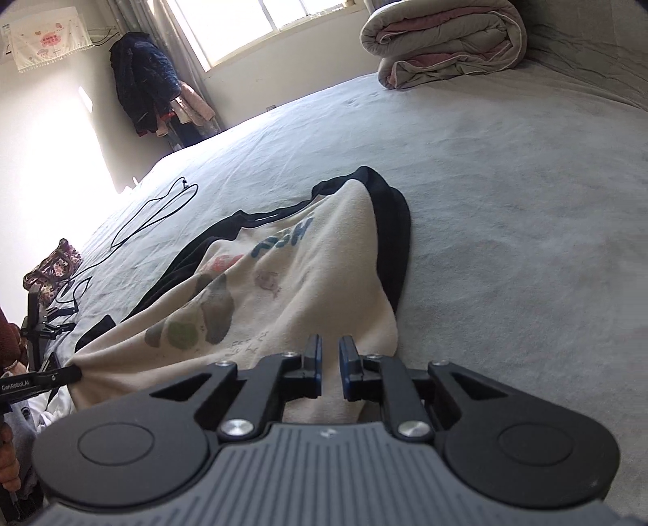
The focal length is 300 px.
Measured in 3D, the distance from the point at 395,337 to the point at 525,307 is 0.10 m.
The distance between the lens and the point at 550,337 is 0.16 m.
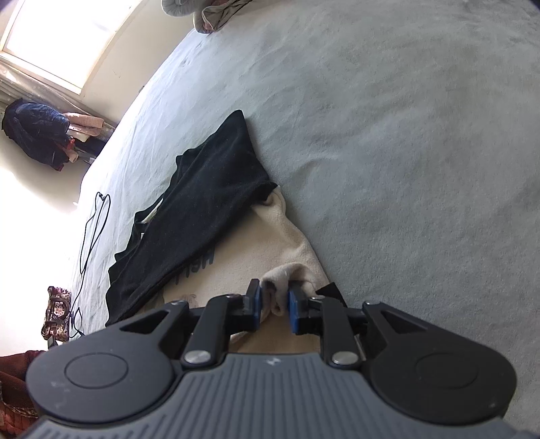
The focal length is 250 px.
Measured in 3D, the distance from the point at 471,121 to the point at 339,115 is 0.12 m.
The distance between the lens and the point at 465,210 is 0.12 m.
